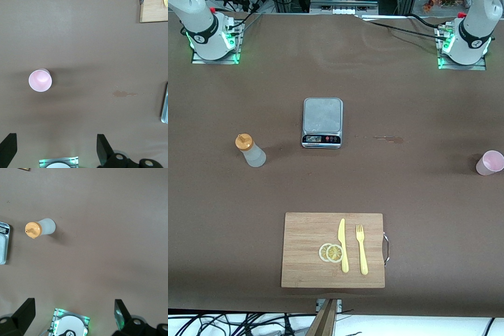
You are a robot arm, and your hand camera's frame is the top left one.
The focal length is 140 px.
sideways move to the pink cup @ (40, 80):
Left: 91 millimeters.
TCP to the pink cup @ (40, 80) along tool axis:
374 millimeters.
